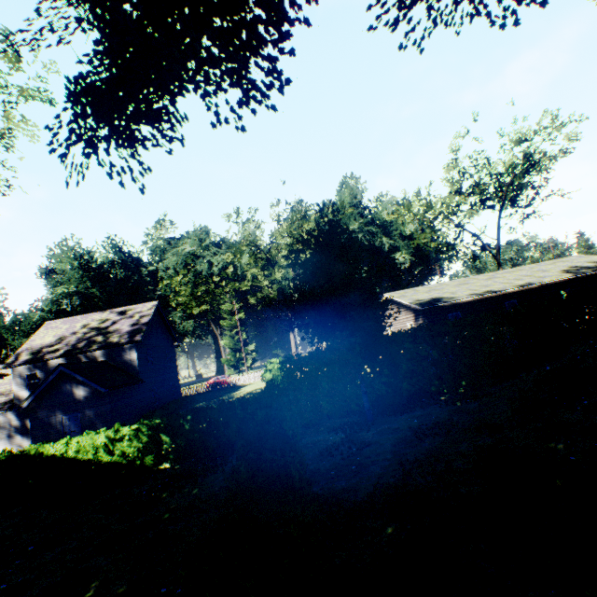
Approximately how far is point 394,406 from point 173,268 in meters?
67.9

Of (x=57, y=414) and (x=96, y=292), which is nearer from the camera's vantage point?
(x=57, y=414)

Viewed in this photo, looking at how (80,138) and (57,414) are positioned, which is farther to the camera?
(57,414)

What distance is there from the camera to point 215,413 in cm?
1234

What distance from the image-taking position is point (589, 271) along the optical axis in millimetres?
24031

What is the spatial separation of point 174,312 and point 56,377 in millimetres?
47968

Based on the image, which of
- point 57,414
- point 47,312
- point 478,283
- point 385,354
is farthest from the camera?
point 47,312

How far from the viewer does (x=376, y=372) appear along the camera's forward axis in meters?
13.6

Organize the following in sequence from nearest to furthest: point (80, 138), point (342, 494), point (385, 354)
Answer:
point (342, 494), point (80, 138), point (385, 354)

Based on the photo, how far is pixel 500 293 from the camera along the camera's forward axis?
24.5 meters

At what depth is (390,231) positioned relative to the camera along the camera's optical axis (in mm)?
71562

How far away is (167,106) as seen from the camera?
11.6 m

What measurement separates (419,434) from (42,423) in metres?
24.3

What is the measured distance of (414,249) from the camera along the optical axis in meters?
76.6

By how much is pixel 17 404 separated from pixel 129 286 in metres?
44.8

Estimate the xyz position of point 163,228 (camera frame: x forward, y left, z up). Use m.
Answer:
(68.06, 30.73, 16.06)

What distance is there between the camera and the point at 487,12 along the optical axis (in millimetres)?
8930

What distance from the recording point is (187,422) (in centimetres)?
1300

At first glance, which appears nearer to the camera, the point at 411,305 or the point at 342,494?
the point at 342,494

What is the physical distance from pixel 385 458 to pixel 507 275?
26.6 meters

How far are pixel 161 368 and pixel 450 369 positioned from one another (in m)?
27.6

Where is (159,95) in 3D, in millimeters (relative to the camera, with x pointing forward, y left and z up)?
(9656, 4511, 6563)

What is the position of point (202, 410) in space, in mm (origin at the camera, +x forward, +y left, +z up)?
(12375, 3964, -4660)
